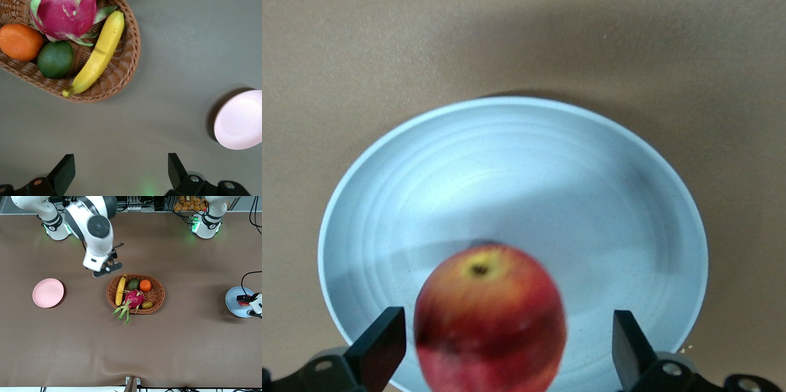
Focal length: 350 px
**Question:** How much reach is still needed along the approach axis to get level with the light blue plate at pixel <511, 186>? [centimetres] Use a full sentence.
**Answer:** The along-axis distance from the fingertips to the light blue plate at pixel <511, 186> works out to 2.8 cm.

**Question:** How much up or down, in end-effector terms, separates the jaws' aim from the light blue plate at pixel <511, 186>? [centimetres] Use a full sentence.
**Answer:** In the eye-in-hand camera, the up/down gap between the gripper's aim and the light blue plate at pixel <511, 186> is 6.6 cm up.

